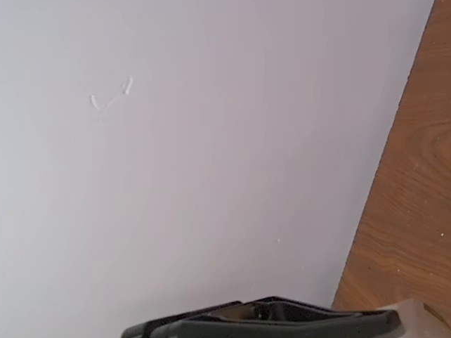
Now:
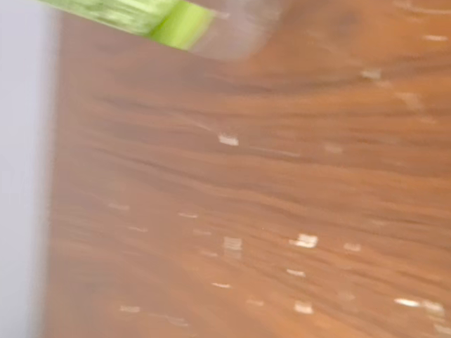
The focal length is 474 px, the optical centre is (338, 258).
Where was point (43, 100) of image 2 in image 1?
[374, 136]
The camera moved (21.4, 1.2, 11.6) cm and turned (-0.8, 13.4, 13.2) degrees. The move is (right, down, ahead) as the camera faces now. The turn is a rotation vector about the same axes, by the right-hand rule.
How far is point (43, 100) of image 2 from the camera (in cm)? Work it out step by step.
Same point in image 1: (374, 136)
Lens distortion: small, but non-square pixels can throw off triangulation
Depth ~ 58.2 cm
